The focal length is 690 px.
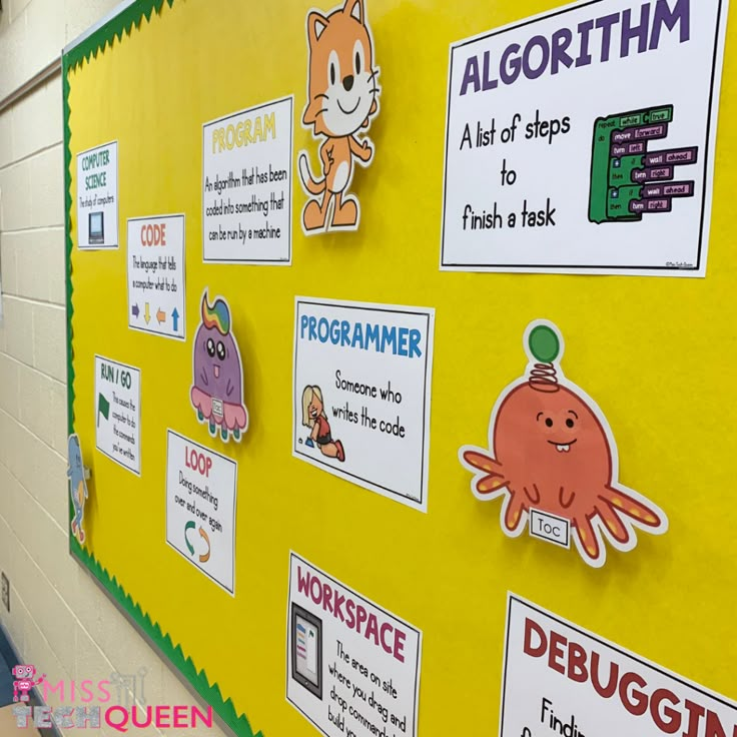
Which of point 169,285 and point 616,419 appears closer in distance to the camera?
point 616,419

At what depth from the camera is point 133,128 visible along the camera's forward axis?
45.5 inches

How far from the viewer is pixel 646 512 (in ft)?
1.49

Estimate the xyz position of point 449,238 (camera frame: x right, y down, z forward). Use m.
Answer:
(0.07, -0.11, 0.59)

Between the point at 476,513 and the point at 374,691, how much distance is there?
0.85 ft

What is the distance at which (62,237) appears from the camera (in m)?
1.56

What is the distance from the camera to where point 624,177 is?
0.45m

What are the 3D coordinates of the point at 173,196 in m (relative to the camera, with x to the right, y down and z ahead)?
(-0.30, -0.26, 1.04)

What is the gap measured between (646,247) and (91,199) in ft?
3.86

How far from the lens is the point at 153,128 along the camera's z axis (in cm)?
109

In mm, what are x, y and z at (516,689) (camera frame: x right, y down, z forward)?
(120, 260, 556)

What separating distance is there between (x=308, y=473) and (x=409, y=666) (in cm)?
23

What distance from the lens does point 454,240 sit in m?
0.58

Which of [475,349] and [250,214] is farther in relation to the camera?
[250,214]

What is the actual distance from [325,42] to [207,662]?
2.79 ft

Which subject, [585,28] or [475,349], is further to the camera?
[475,349]

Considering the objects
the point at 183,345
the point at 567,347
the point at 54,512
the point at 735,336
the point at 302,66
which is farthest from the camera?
the point at 54,512

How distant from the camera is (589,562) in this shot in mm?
492

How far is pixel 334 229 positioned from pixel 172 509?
0.60 meters

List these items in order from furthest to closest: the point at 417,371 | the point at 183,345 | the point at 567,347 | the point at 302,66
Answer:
the point at 183,345 → the point at 302,66 → the point at 417,371 → the point at 567,347

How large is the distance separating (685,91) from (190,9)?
777mm

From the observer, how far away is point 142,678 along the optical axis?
1285mm

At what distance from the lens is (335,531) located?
0.74 m
